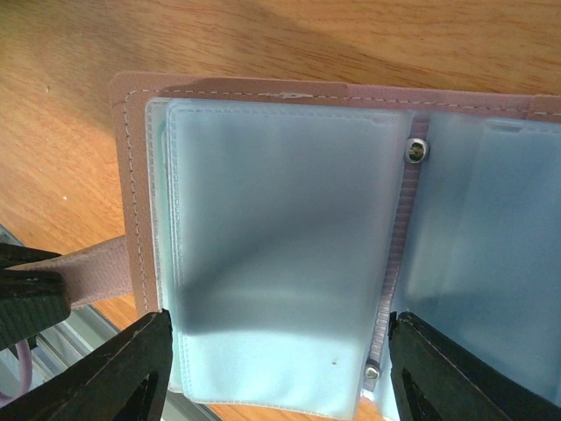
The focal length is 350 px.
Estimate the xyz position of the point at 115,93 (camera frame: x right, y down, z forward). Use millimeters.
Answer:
(-39, -27, 81)

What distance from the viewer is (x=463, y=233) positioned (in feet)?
0.267

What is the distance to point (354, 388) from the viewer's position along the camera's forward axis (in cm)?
10.1

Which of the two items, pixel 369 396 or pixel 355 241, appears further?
pixel 369 396

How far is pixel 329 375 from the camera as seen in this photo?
100mm

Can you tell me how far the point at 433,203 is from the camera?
0.272 feet

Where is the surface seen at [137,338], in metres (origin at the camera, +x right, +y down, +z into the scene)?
(-0.031, 0.029, 0.076)

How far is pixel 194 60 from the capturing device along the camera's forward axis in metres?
0.125

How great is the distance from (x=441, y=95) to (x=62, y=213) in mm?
217

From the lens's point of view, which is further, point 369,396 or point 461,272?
point 369,396

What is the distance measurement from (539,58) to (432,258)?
0.050m

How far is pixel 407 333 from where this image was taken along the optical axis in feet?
0.269

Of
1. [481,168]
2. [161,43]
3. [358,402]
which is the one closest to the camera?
[481,168]

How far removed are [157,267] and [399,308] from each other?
2.65 inches

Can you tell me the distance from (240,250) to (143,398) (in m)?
0.042

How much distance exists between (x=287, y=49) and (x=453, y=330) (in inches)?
3.60

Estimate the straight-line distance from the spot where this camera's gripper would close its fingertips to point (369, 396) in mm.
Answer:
40

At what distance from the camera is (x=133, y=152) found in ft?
0.279

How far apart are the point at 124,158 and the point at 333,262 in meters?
0.059

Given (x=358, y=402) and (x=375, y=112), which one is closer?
(x=375, y=112)

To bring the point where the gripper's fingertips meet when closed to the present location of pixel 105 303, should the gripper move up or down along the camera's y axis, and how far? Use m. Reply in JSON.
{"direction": "down", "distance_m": 0.025}

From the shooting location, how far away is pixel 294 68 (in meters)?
0.105

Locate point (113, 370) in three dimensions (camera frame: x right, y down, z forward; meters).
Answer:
(-0.031, 0.031, 0.065)

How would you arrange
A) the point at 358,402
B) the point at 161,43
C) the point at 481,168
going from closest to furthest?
1. the point at 481,168
2. the point at 358,402
3. the point at 161,43

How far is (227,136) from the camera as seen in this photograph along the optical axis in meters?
0.080

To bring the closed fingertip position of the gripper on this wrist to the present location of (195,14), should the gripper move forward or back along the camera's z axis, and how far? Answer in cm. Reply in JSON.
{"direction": "forward", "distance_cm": 2.4}

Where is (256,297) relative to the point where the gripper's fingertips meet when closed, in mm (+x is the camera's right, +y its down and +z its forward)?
(-6, -10, -2)
